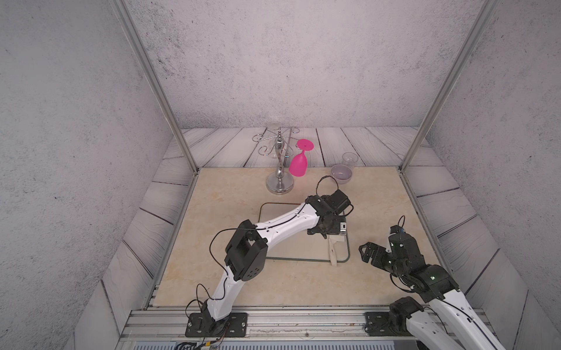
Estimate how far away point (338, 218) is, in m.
0.784
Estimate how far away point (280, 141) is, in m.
0.955
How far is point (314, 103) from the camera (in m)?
0.987
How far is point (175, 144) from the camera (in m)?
1.094
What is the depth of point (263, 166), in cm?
126.4
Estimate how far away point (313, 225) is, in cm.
61.9
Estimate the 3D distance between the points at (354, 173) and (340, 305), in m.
0.677
